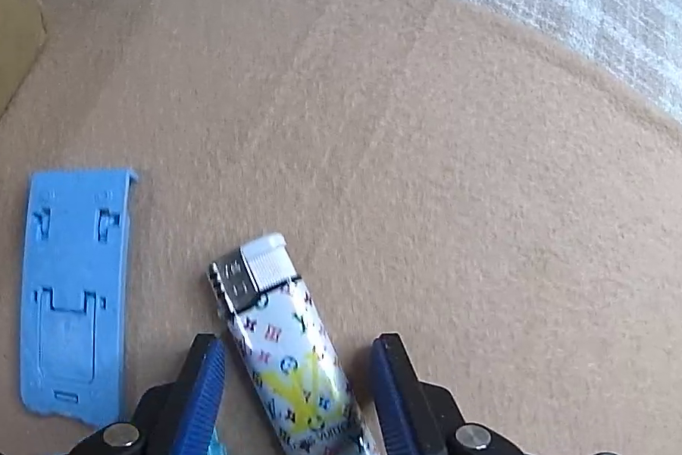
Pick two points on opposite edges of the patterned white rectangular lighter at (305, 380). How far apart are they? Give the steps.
Physical span ≈ 2.3 cm
Edges: (260, 401), (341, 365)
Span in the image = √((341 - 260)² + (401 - 365)²) = 89 px
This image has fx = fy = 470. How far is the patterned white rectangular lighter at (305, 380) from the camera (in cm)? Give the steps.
Distance = focal length × physical span / span in the image = 470 × 2.3 / 89 = 12.1 cm
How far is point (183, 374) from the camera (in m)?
0.097
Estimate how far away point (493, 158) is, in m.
0.136
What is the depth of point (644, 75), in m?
0.142
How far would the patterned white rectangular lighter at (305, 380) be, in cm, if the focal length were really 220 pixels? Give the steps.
Distance = focal length × physical span / span in the image = 220 × 2.3 / 89 = 5.7 cm
